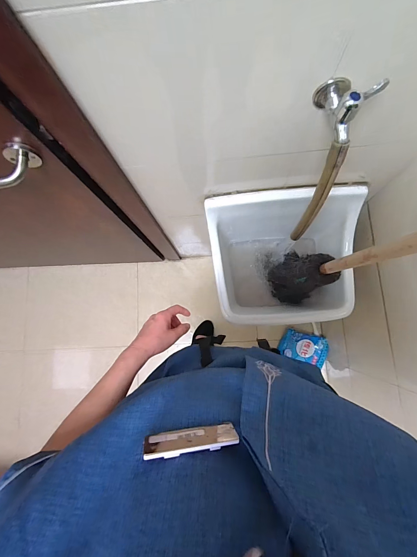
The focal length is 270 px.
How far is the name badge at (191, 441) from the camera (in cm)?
20.4
